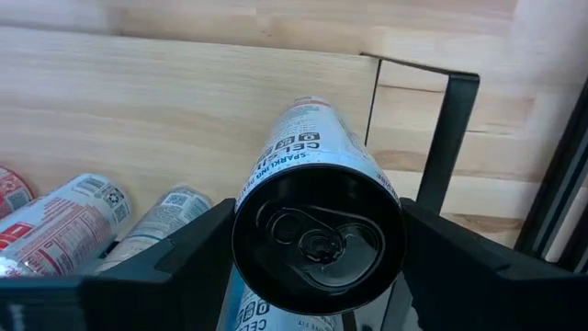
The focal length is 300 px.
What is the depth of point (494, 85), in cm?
27.8
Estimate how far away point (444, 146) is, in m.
0.112
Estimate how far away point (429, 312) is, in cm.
8.1
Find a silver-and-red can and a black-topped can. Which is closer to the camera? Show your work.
Silver-and-red can: at (58, 233), depth ≈ 20.7 cm
Black-topped can: at (319, 233), depth ≈ 9.0 cm
Compare the depths: 9.0 < 20.7
Closer to the camera: black-topped can
